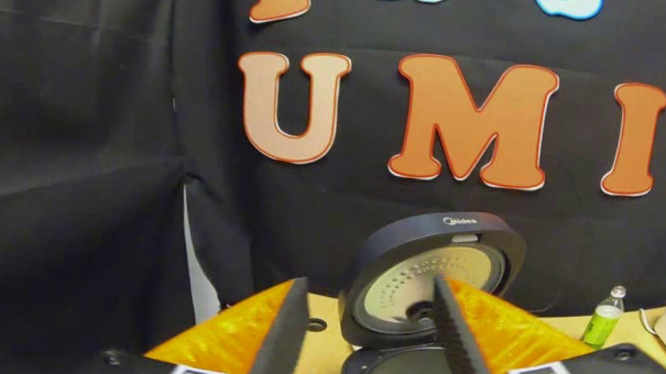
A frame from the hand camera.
### the spot at (475,88) further than 100 cm from cam
Answer yes or no.
no

### Compute the depth of the spot at (392,352) in camera coordinates.
approx. 44.9 cm

### what is distance of the spot at (242,279) to the camera
approx. 118.6 cm

